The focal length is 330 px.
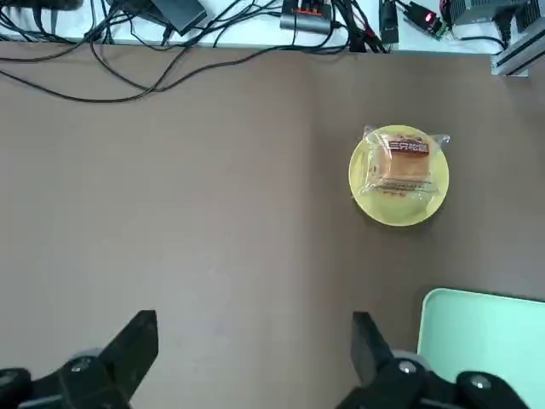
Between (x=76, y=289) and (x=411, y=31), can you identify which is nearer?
(x=76, y=289)

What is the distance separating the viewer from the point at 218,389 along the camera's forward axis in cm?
58.7

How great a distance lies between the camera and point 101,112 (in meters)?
0.620

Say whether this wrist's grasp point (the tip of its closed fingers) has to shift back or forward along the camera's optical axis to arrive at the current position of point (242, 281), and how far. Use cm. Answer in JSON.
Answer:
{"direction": "forward", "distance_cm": 44.5}

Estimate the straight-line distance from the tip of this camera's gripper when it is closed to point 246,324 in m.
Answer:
0.469

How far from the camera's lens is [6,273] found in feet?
1.956

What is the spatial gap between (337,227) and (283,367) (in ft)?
0.888

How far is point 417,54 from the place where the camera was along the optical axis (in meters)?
0.637

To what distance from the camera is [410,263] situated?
60.9cm

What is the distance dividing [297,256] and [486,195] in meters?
0.376

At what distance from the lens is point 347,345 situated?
0.596 meters

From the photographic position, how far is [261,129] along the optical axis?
2.042ft

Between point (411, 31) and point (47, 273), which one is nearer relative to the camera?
point (47, 273)

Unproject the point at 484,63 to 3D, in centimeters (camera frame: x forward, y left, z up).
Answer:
(63.7, -40.9, 28.3)

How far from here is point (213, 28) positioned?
2.078ft

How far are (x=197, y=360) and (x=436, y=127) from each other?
622 millimetres

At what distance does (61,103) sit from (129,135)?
0.145 metres

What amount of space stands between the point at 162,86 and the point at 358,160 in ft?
1.302

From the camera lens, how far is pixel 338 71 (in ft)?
2.076

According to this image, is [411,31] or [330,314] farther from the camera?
[411,31]

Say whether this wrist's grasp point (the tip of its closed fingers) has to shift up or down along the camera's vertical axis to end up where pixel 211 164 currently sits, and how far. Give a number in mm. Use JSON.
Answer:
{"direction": "up", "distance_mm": 133}

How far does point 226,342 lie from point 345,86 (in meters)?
0.527

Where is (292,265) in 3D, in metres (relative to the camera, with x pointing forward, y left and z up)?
(0.605, -0.034, -0.103)

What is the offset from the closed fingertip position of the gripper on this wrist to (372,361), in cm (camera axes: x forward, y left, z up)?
(-4.9, -4.0, 0.1)

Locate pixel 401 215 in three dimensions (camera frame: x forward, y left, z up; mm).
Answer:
(608, -235, -11)
